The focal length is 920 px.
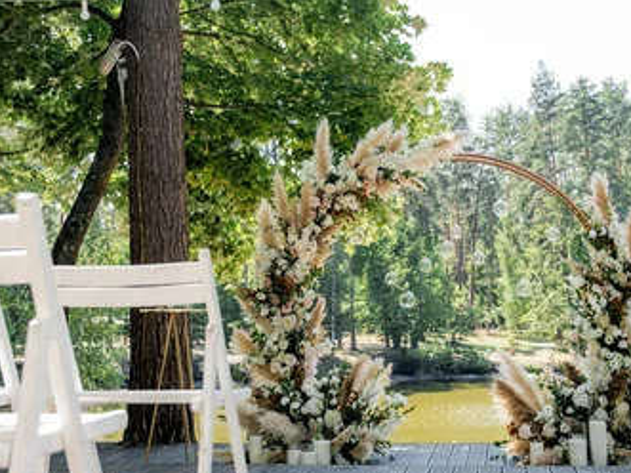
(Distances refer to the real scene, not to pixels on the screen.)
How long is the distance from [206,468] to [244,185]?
6614 millimetres

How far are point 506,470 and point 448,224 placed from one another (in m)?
34.8

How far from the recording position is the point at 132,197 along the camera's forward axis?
5.48m

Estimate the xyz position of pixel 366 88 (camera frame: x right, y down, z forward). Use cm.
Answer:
(43, -122, 765)

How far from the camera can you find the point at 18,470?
1.48m

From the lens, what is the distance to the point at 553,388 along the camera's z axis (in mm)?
4576

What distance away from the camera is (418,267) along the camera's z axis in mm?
26929

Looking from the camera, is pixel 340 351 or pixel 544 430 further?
pixel 340 351

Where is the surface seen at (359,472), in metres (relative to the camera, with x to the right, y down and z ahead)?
(0.20, 1.09, 4.22)

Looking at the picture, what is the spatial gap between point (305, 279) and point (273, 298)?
0.64 feet

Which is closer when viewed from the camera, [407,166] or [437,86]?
[407,166]

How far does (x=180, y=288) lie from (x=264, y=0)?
575cm

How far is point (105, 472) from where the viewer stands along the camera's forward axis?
4.48 m

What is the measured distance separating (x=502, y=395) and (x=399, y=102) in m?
3.78

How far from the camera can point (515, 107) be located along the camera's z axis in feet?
140

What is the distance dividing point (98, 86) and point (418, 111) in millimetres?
2855

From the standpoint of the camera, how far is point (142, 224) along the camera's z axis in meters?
5.39

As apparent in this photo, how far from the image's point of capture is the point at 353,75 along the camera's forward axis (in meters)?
7.84

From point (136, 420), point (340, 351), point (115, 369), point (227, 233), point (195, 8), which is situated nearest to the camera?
point (136, 420)

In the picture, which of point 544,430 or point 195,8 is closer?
point 544,430

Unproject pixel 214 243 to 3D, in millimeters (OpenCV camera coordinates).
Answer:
(-1092, 76, 10172)

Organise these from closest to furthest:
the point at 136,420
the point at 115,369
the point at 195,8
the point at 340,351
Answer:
1. the point at 136,420
2. the point at 195,8
3. the point at 115,369
4. the point at 340,351

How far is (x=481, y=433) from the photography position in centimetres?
1738
